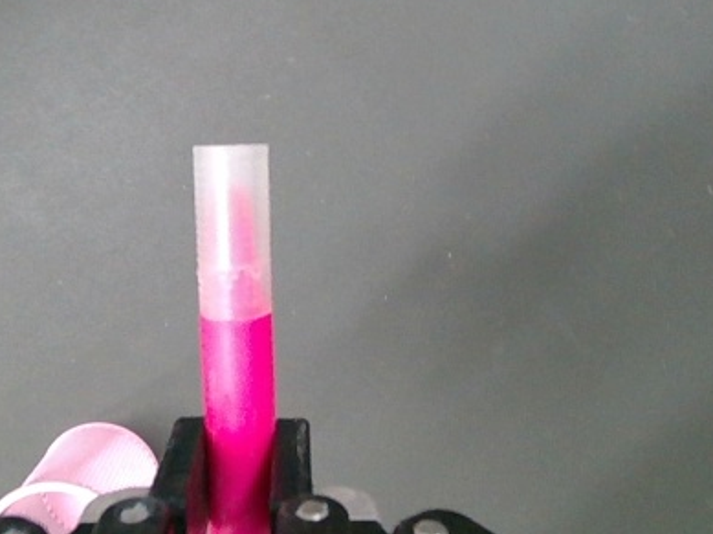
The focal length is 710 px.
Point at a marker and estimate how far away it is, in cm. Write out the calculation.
Pixel: (237, 362)
Opposite edges: (204, 401), (276, 398)
Apparent size = sqrt((276 - 204)^2 + (401 - 398)^2) = 72 px
Real size: about 1.4 cm
Distance = focal length * real size / apparent size = 710 * 1.4 / 72 = 13.8 cm
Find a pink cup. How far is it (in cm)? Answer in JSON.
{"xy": [72, 463], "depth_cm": 42.4}
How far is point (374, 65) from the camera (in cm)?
45.0
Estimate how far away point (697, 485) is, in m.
0.48
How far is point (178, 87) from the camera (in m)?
0.45
